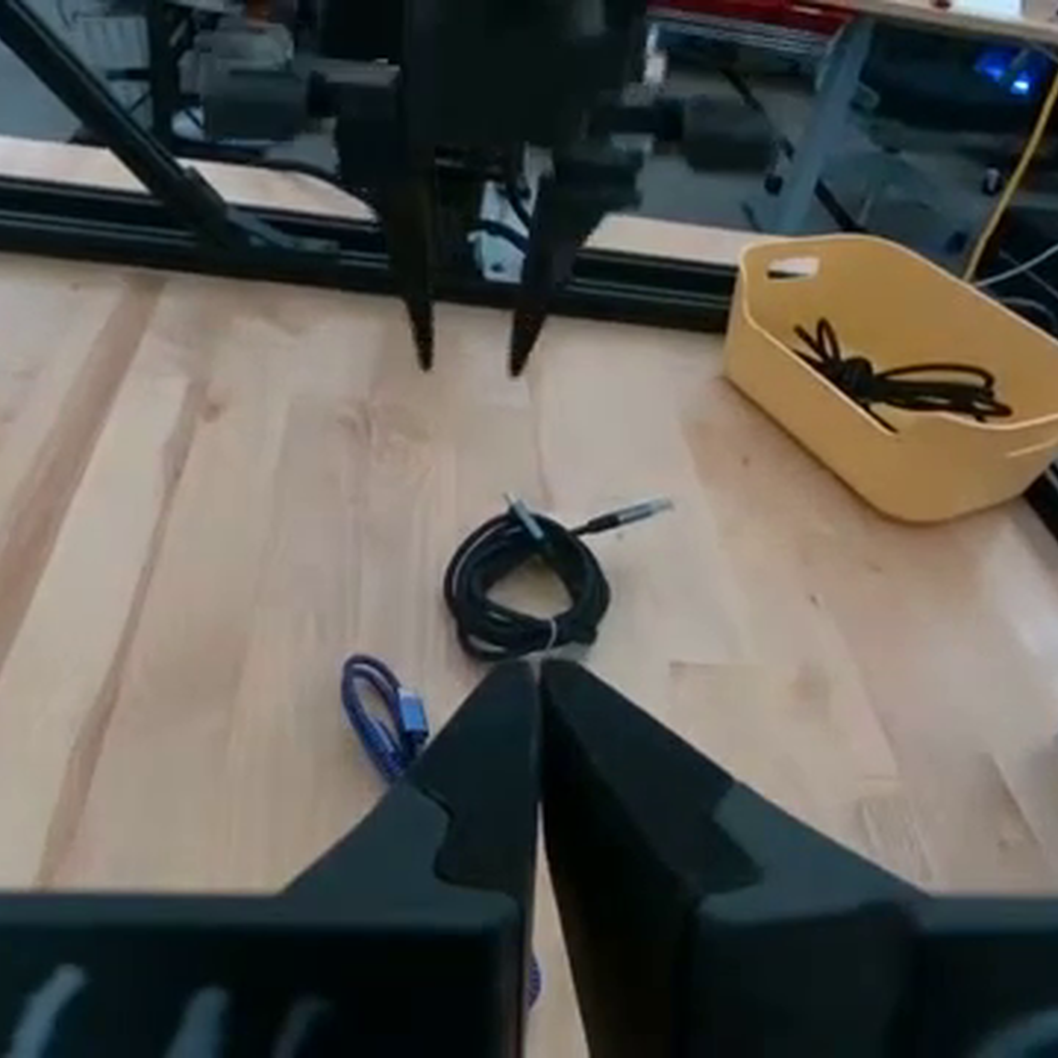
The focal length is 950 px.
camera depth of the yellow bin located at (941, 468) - 19 in
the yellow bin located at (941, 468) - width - 8 in
